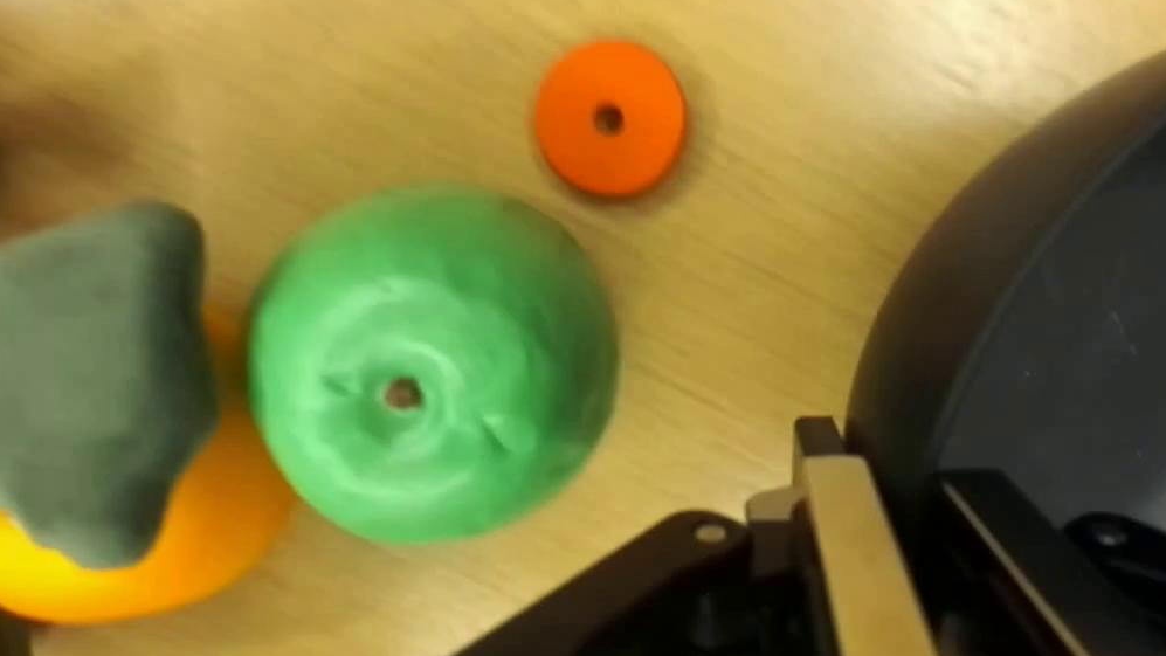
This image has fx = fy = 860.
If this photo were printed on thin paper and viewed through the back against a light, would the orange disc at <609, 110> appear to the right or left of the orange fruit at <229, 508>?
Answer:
left
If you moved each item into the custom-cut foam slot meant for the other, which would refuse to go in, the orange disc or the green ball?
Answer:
the green ball
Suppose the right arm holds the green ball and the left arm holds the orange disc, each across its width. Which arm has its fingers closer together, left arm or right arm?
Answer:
left arm
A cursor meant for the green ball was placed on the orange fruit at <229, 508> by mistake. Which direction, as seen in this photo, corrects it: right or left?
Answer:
right
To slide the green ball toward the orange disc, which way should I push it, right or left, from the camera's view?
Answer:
right
